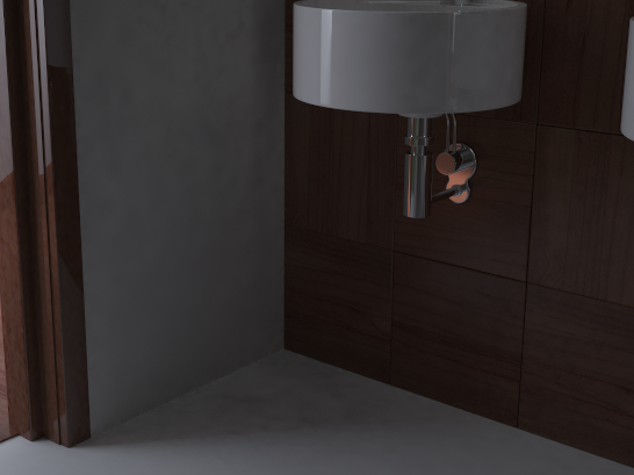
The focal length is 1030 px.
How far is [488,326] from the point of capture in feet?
7.06

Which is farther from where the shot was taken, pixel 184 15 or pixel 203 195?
pixel 203 195

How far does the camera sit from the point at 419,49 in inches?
65.9

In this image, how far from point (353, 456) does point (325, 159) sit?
2.20 feet

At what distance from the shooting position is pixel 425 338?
2.26m

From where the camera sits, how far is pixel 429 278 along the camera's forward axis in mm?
2218

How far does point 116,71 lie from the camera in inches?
76.9

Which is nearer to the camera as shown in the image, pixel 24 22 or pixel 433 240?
pixel 24 22

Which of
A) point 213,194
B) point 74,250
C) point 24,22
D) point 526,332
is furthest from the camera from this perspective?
point 213,194

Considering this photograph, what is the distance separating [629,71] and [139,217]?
3.31 feet

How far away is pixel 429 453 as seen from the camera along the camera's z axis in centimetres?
206

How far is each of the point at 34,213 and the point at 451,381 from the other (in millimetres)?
948

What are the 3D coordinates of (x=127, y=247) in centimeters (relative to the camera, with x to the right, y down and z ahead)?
(-38, 2, 206)

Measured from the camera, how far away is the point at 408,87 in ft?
5.55

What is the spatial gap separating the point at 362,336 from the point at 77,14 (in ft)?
3.22

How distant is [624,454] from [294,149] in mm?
954

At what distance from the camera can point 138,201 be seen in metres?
2.06

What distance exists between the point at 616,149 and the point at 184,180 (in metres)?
0.86

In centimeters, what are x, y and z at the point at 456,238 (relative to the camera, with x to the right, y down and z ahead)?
(29, 0, 215)

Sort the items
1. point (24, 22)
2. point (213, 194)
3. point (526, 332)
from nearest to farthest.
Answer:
point (24, 22)
point (526, 332)
point (213, 194)

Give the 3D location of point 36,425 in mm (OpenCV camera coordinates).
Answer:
(-566, 379, 2062)

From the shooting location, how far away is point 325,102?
69.3 inches

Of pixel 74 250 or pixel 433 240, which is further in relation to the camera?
pixel 433 240
